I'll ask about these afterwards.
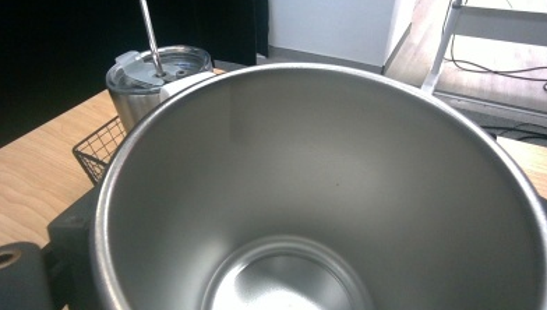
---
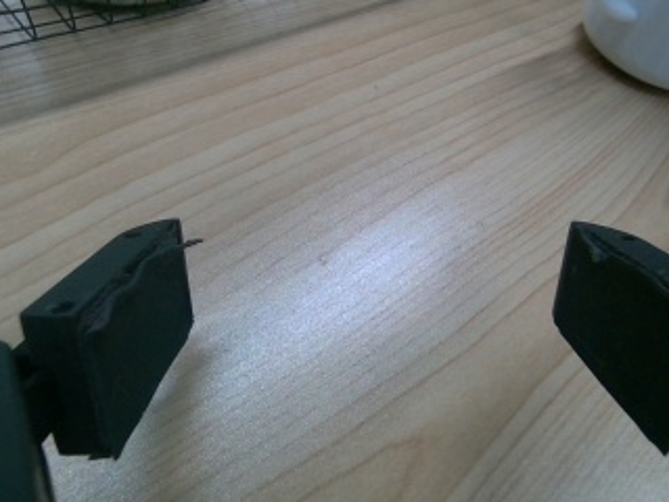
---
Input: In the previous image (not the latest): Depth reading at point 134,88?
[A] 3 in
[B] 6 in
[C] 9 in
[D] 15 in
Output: C
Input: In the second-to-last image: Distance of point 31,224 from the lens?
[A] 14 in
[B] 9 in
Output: A
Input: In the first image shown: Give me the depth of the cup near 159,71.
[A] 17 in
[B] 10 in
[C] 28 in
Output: B
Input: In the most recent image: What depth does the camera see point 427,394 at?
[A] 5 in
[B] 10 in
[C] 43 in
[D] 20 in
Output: A
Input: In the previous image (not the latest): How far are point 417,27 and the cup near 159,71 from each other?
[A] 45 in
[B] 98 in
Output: B
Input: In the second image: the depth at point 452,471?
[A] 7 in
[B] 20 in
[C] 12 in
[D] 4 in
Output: D
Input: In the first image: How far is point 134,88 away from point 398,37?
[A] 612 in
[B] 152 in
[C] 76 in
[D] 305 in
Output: C
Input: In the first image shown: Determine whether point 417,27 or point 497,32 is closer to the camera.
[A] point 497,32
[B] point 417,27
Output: A
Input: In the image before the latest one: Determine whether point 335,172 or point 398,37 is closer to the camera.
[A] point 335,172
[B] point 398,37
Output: A
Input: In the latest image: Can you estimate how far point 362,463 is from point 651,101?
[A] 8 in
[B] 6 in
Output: A
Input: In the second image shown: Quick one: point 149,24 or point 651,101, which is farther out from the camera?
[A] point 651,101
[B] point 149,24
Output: A
